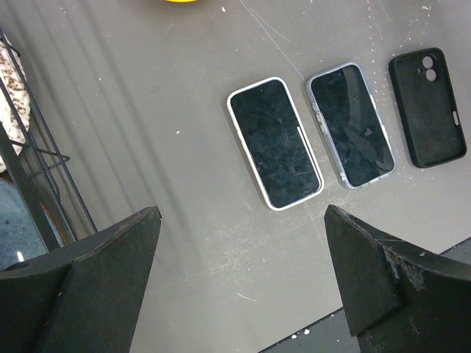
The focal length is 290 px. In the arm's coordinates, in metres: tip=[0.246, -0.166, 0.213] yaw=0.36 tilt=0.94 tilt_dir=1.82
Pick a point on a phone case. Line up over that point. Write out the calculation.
Phone case: pixel (318, 113)
Going straight down, the gripper lands at: (219, 202)
Offset right in the image ≈ 0.120 m
Offset up in the image ≈ 0.108 m
Image right, in the arm's axes = (cos(yaw), sin(yaw)) = (cos(0.36), sin(0.36)) = (0.936, 0.352)
Image up, in the arm's axes = (-sin(yaw), cos(yaw)) = (-0.352, 0.936)
Move = offset right × image right + offset up × image up = 0.120 × (0.936, 0.352) + 0.108 × (-0.352, 0.936) = (0.074, 0.143) m
Target = tip + move = (0.246, -0.166) + (0.074, 0.143) = (0.320, -0.023) m
Distance to move = √(0.074² + 0.143²) = 0.161 m
Lined up before moving (within 0.02 m)? 0.161 ≥ 0.02, so no
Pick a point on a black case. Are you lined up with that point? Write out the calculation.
Black case: pixel (425, 102)
Going straight down, the gripper lands at: (219, 202)
Offset right in the image ≈ 0.273 m
Offset up in the image ≈ 0.130 m
Image right, in the arm's axes = (cos(yaw), sin(yaw)) = (cos(0.36), sin(0.36)) = (0.936, 0.352)
Image up, in the arm's axes = (-sin(yaw), cos(yaw)) = (-0.352, 0.936)
Move = offset right × image right + offset up × image up = 0.273 × (0.936, 0.352) + 0.130 × (-0.352, 0.936) = (0.210, 0.218) m
Target = tip + move = (0.246, -0.166) + (0.210, 0.218) = (0.456, 0.052) m
Distance to move = √(0.210² + 0.218²) = 0.303 m
Lined up (within 0.02 m)? 0.303 ≥ 0.02, so no
